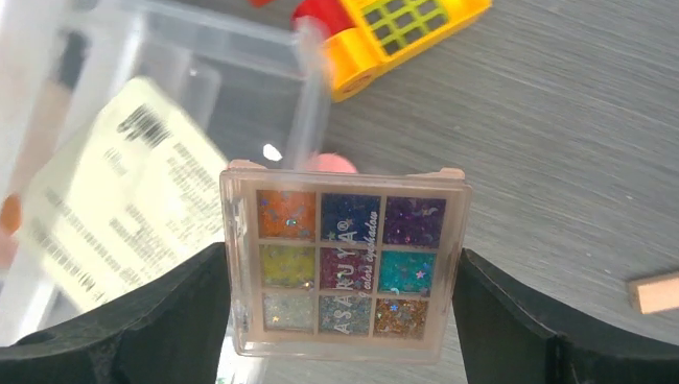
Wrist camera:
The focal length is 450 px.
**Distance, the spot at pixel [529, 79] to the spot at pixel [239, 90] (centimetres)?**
23.7

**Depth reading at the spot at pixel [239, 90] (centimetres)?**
37.0

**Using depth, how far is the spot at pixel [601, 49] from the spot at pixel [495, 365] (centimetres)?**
35.4

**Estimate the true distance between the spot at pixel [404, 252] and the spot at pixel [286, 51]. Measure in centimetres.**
10.6

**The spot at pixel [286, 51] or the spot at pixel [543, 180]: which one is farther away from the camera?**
spot at pixel [543, 180]

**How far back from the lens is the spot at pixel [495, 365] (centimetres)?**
10.2

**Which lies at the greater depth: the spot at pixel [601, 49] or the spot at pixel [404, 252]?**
spot at pixel [601, 49]

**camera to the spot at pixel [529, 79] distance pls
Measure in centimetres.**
36.9

